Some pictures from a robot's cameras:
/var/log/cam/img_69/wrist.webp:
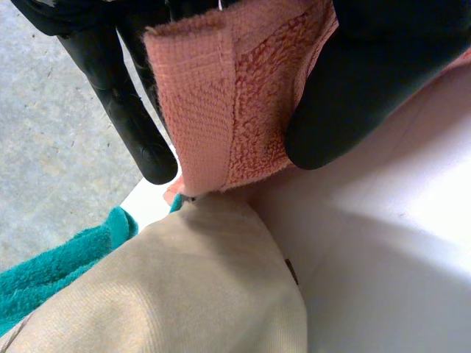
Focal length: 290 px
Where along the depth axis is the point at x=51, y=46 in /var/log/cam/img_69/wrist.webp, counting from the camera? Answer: Roughly 53.2 cm.
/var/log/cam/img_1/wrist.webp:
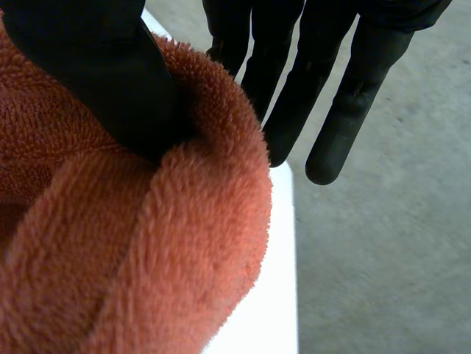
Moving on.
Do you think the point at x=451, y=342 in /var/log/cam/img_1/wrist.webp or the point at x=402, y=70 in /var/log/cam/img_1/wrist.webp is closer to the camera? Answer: The point at x=402, y=70 in /var/log/cam/img_1/wrist.webp.
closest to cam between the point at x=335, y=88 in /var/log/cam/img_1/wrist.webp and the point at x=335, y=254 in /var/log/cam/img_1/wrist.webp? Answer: The point at x=335, y=88 in /var/log/cam/img_1/wrist.webp.
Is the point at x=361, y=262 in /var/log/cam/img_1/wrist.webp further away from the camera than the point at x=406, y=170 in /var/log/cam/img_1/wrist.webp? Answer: Yes.
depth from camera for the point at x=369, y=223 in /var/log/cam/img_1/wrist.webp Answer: Roughly 74.1 cm.
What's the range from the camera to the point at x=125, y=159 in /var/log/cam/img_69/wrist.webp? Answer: Roughly 62.5 cm.
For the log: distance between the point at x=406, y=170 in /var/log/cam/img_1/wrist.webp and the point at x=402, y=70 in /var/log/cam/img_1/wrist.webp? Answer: Roughly 22.5 cm.
